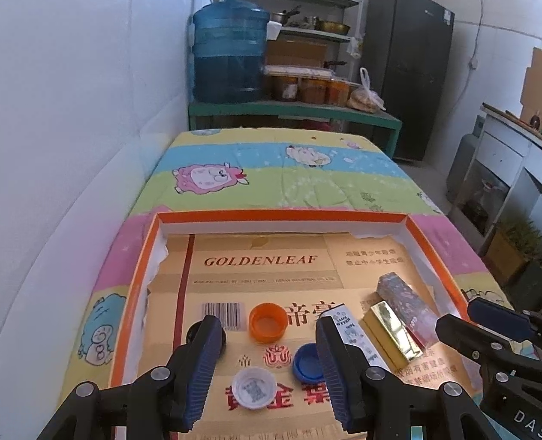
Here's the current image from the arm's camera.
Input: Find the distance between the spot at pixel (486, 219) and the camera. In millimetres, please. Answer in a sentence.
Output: Measured from the camera, the spot at pixel (486, 219) is 1128 millimetres away.
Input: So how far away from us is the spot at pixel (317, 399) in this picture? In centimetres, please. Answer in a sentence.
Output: From the lens, the spot at pixel (317, 399) is about 15.5 centimetres away.
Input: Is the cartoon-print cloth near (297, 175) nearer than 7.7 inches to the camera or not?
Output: No.
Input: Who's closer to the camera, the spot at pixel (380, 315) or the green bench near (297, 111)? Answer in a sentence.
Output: Of the spot at pixel (380, 315) and the green bench near (297, 111), the one in front from the camera's view is the spot at pixel (380, 315).
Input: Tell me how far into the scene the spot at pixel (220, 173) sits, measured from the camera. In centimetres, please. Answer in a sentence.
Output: Relative to the camera, the spot at pixel (220, 173) sits at a depth of 42.8 centimetres.
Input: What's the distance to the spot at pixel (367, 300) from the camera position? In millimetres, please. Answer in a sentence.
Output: In camera coordinates, the spot at pixel (367, 300) has a depth of 230 millimetres.
